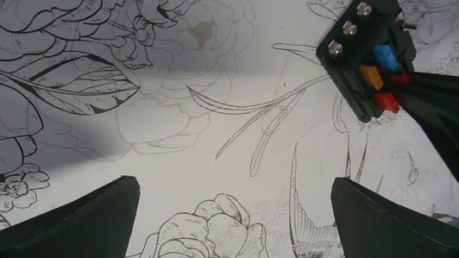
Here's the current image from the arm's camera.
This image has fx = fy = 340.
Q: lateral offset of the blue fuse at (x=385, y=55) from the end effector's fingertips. Roughly 9.9 cm right.
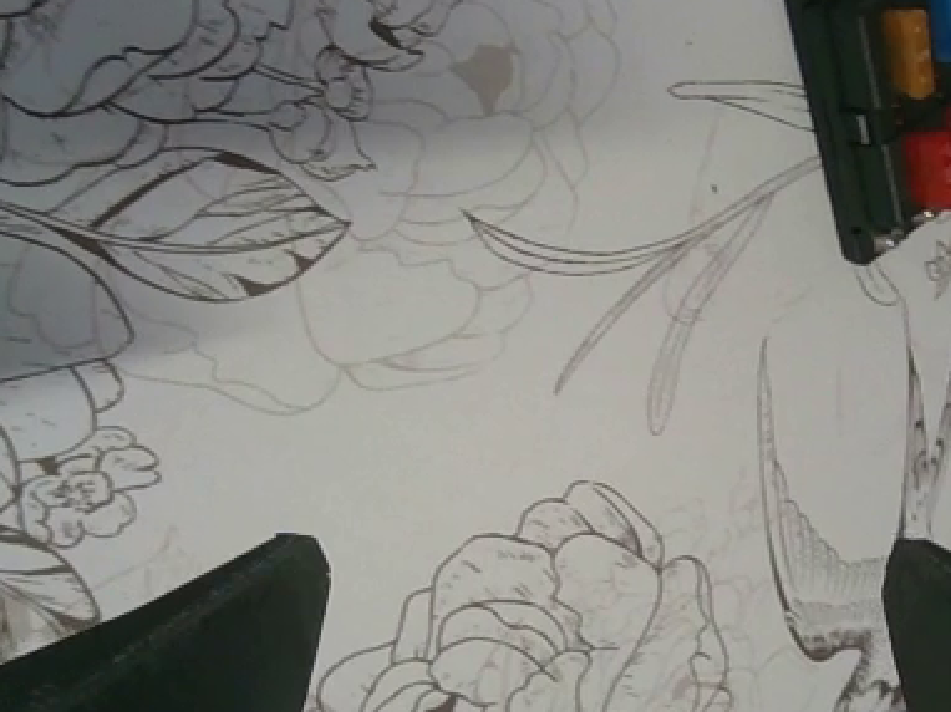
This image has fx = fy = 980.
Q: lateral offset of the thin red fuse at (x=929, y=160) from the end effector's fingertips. Roughly 8.1 cm right.
